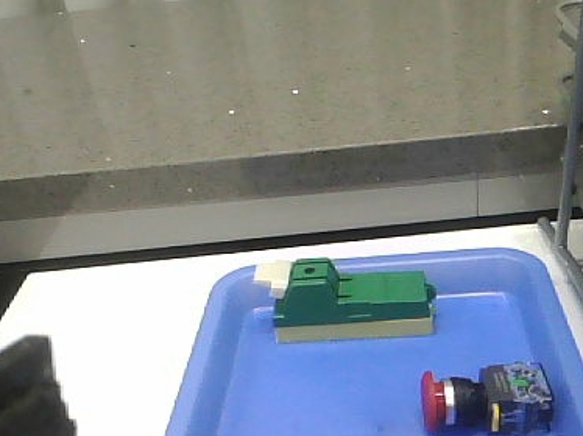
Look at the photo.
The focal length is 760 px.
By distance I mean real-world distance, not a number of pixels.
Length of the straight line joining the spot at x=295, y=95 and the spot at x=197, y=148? 14.1 cm
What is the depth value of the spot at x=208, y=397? 50.9 cm
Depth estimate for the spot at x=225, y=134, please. 71.5 cm
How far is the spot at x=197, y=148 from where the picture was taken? 69.4 cm
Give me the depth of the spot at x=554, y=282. 59.3 cm
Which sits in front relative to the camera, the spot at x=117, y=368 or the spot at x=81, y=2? the spot at x=117, y=368
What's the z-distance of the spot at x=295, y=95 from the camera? 78.3 cm
